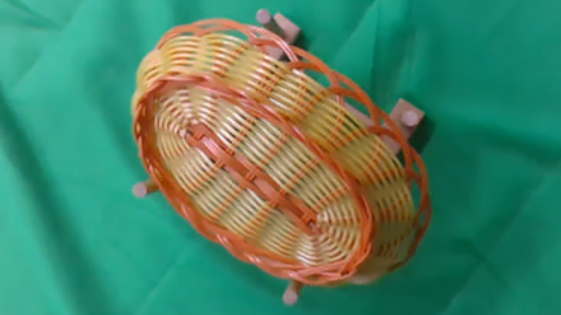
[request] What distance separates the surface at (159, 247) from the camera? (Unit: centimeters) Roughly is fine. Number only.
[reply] 54
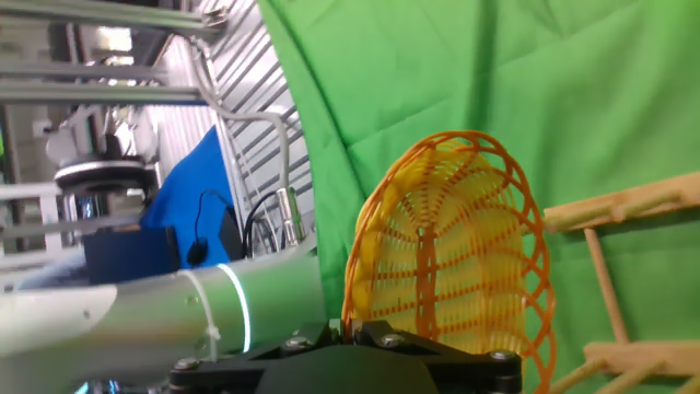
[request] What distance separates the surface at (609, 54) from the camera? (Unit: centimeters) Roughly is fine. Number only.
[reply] 40
